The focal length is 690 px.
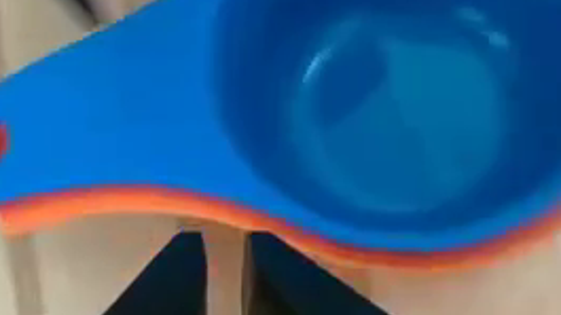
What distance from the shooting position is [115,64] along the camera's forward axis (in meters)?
0.14

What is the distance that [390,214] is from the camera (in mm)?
157

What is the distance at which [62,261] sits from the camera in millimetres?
191

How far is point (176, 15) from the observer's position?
142mm

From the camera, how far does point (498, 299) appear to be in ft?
0.56

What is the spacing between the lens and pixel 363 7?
0.17m

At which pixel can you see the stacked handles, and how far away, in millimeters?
(111, 193), 138 millimeters

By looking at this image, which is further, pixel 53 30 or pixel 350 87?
pixel 53 30

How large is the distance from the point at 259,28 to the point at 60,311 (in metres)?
0.10

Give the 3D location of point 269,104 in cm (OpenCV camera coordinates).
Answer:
(-0.3, -1.3, 16.5)

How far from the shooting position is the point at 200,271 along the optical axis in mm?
89

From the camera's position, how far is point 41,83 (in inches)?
5.85

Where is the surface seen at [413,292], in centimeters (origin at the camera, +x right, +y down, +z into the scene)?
(3.1, 3.3, 17.5)

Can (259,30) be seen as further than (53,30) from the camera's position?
No

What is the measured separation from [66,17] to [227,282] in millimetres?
97

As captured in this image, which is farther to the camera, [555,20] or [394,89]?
[394,89]

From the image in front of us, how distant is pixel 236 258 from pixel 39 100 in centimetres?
6.8

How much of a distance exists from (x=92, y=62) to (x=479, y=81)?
86mm
